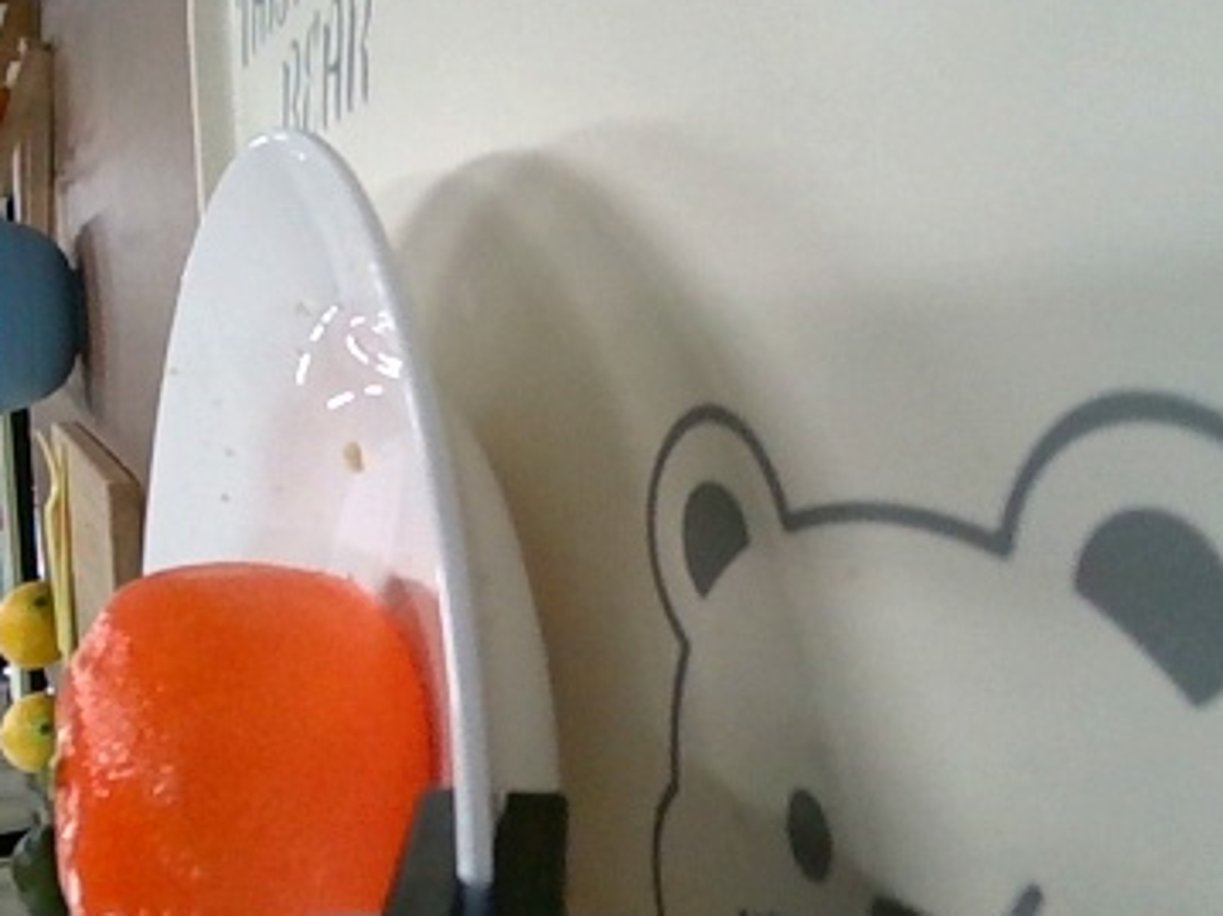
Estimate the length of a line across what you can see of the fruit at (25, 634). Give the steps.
True size ≈ 6.8 cm
Edges: (19, 586), (30, 670)
Size in the image = sqrt((30 - 19)^2 + (670 - 586)^2) = 85 px
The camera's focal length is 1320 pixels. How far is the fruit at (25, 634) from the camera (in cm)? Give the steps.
Depth = focal length * true size / size in the image = 1320 * 6.8 / 85 = 105.6 cm
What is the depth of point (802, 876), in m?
0.158
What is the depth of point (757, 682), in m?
0.165
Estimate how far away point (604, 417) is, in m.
0.197
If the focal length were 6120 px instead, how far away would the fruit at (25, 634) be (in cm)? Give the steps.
Depth = focal length * true size / size in the image = 6120 * 6.8 / 85 = 489.6 cm
